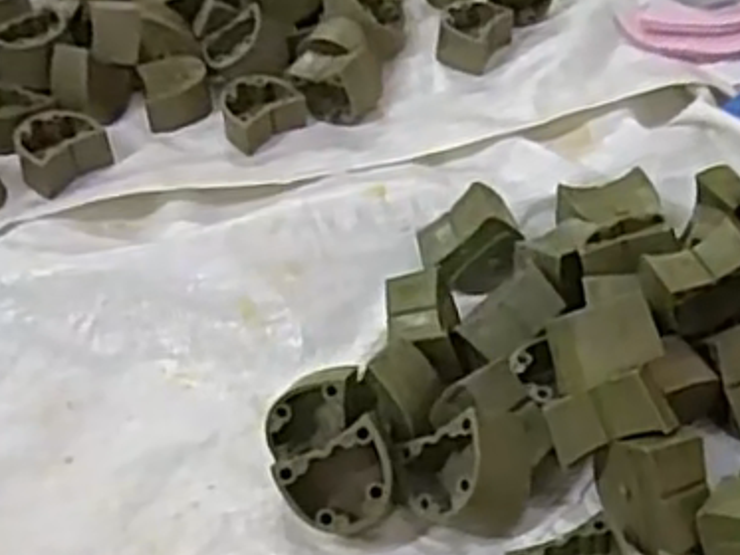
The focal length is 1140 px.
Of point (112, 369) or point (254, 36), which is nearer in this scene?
point (112, 369)

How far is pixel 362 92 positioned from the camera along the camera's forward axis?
68.7 centimetres

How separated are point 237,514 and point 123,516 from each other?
5.0cm

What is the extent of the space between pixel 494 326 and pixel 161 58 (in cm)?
33.0

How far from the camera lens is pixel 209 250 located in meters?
0.580

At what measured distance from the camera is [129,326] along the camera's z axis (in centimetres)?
57.6

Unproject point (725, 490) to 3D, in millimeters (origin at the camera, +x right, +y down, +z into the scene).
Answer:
(142, 86, 441)

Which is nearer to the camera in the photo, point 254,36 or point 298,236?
point 298,236

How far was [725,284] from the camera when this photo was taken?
48.7 centimetres

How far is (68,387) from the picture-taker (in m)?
0.559

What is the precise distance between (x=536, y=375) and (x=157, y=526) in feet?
0.574

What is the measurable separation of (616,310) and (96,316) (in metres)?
0.261

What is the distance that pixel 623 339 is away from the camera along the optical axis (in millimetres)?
453

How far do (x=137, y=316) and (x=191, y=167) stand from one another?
11.3 cm

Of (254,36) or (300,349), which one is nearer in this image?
(300,349)

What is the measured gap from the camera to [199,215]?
641 millimetres

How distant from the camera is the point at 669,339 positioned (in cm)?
49.0

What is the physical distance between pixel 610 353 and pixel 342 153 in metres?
0.258

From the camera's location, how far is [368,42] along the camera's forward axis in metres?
0.732

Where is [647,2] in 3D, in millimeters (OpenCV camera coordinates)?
(185, -184, 747)

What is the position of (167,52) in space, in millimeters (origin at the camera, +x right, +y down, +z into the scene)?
(-124, -141, 739)
